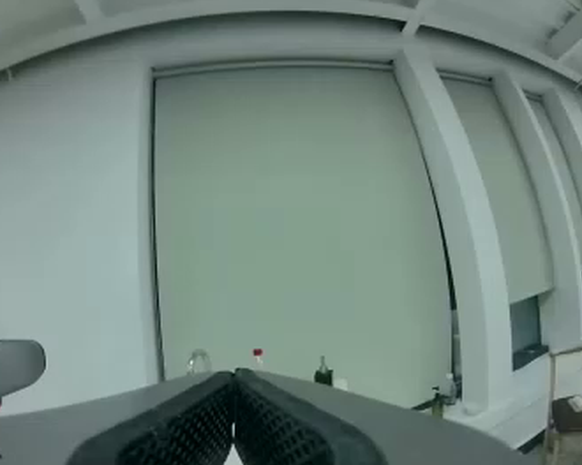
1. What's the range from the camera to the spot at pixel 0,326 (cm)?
79.6 cm
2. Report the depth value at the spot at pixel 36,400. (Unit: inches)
30.5 in
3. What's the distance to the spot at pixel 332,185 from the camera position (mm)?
1506 mm
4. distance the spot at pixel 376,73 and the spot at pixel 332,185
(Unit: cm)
102.8 cm
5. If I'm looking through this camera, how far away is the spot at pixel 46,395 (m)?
0.795 m
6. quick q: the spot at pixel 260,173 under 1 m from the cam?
no
